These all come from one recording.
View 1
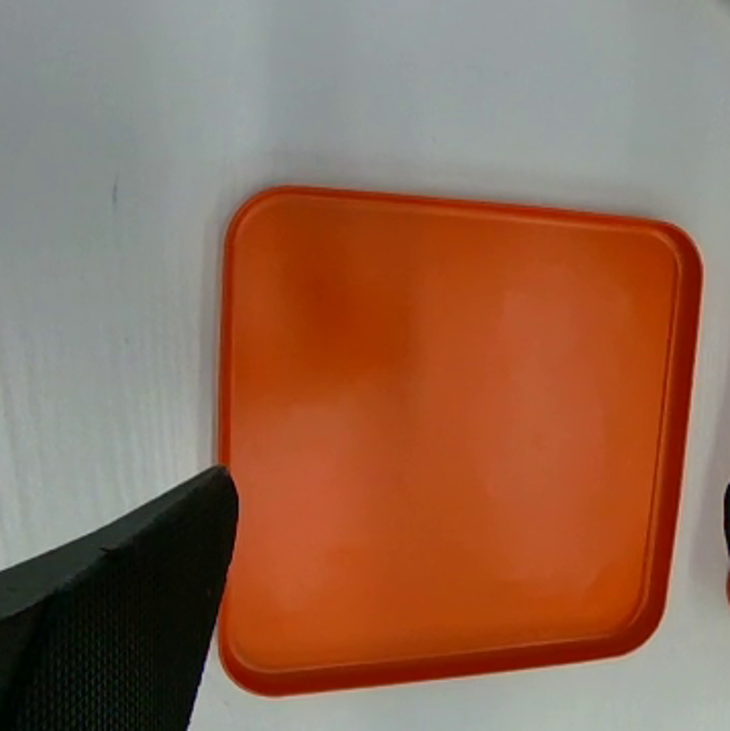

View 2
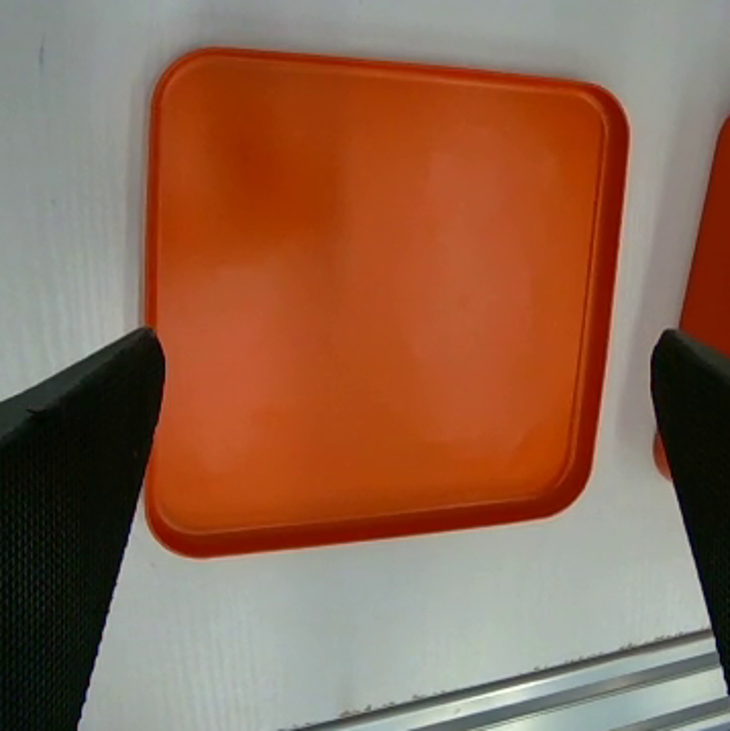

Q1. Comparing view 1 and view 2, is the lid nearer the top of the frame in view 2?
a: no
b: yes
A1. b

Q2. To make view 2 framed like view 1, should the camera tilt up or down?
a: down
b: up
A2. b

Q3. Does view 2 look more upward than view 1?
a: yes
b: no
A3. b

